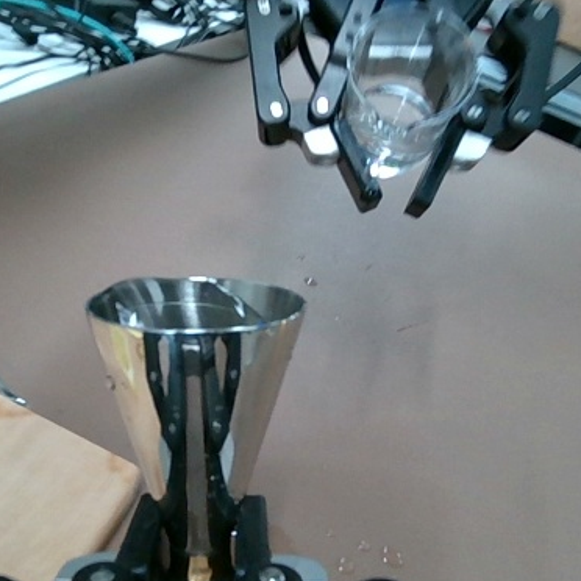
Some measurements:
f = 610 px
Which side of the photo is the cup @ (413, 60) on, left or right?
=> right
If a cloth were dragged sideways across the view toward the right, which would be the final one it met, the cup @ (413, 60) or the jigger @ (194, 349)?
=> the cup
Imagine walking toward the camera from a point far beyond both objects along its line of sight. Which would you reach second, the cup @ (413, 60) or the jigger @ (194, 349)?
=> the jigger
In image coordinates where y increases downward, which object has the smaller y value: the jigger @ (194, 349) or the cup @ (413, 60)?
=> the cup
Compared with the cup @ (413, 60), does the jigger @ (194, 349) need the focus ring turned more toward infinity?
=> no
